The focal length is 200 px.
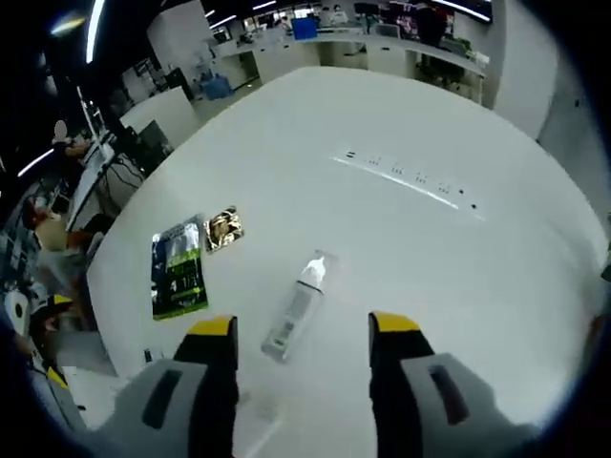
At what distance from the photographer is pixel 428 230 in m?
0.228

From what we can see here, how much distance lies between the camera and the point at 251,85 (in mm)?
2707

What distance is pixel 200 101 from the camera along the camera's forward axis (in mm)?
2863

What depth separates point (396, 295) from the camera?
7.74 inches

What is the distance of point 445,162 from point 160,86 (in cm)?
453.5

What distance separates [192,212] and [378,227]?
0.991 feet

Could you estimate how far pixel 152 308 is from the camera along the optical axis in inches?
9.02

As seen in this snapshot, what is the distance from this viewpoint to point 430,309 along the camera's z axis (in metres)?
0.179

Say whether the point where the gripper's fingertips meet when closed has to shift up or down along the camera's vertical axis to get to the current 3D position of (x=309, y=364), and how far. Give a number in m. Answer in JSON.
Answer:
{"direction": "down", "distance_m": 0.088}

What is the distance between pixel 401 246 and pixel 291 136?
0.294 m

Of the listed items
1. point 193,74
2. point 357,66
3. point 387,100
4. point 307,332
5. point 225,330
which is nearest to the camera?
point 225,330

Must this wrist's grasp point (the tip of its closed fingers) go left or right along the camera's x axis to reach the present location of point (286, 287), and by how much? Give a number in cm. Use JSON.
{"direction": "left", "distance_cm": 3.1}

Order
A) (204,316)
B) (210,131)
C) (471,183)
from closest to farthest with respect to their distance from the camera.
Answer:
(204,316) < (471,183) < (210,131)

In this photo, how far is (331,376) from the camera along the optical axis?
6.45 inches

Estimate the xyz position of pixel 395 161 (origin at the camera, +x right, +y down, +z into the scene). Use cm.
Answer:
(15.4, -11.1, 29.8)

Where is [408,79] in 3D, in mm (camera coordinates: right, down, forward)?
(390, -555, 520)

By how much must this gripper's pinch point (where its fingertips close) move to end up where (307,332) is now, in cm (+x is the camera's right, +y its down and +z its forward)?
(-0.7, 5.6, 6.6)

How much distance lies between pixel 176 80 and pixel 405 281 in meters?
4.567

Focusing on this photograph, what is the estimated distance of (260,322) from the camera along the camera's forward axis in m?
0.207

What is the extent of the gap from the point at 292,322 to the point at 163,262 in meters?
0.239

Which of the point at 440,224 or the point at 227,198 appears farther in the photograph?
the point at 227,198

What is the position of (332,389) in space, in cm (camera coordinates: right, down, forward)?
(3.0, 16.7, 15.5)

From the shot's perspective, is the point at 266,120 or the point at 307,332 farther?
the point at 266,120

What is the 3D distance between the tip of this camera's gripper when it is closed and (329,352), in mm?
91

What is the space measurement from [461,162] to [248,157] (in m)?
0.415

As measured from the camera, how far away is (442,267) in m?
0.200
